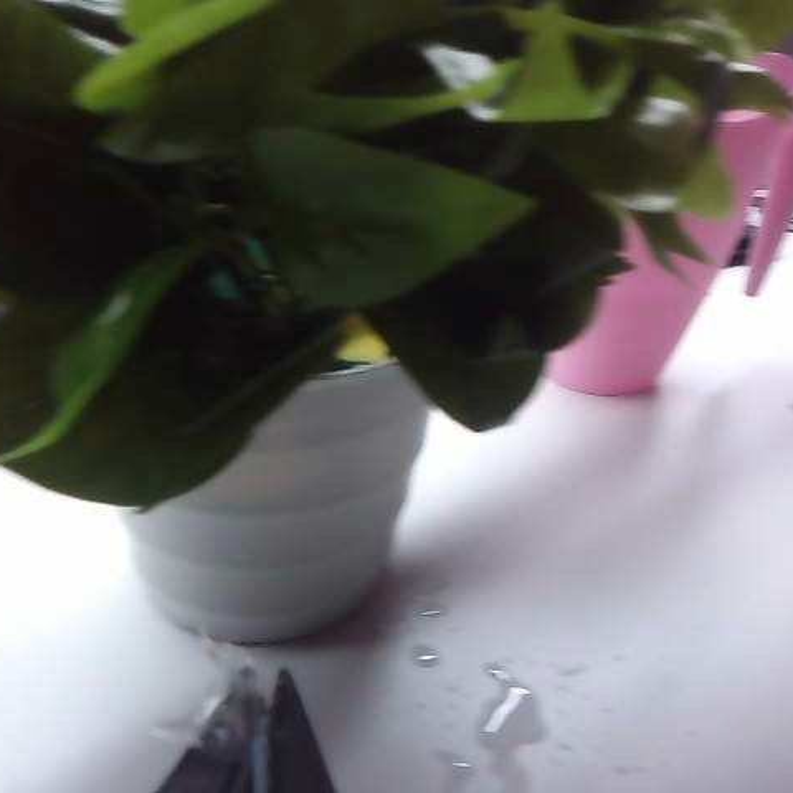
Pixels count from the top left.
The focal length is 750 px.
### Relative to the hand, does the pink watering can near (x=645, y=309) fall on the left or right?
Right.

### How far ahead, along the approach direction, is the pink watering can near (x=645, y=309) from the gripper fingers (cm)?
Roughly 38.1 cm.

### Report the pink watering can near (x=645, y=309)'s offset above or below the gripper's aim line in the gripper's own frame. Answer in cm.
10.2 cm down.

